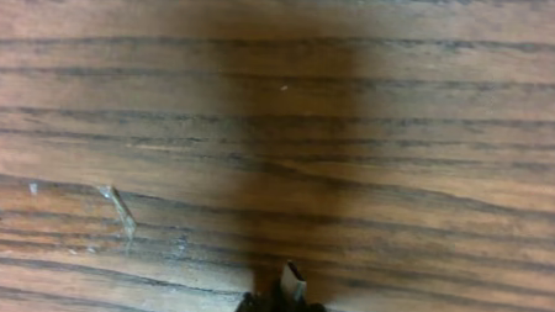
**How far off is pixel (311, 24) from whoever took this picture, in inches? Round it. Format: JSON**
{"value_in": 3}

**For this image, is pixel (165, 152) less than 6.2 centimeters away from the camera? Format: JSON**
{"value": false}

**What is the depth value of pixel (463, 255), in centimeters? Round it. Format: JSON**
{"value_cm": 10}

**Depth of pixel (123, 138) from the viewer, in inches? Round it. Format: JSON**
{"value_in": 4}

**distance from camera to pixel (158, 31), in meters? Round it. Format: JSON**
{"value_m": 0.09}

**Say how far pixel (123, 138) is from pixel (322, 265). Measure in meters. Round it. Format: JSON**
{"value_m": 0.06}

